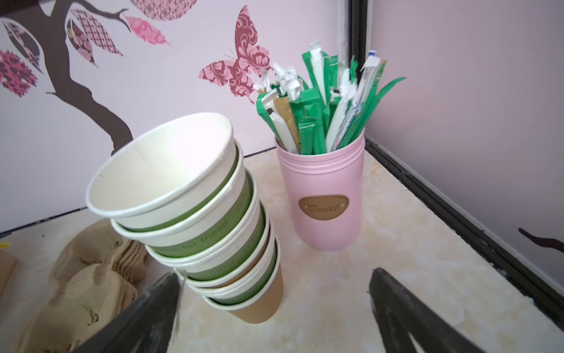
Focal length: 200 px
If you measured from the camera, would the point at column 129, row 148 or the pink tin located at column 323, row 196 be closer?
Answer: the point at column 129, row 148
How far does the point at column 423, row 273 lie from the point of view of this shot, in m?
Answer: 0.233 meters
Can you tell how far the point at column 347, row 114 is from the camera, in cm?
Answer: 16.1 centimeters
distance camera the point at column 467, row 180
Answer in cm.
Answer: 30.6 centimeters
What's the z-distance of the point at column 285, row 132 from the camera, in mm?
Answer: 182 millimeters
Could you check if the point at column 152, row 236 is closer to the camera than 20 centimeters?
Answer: yes
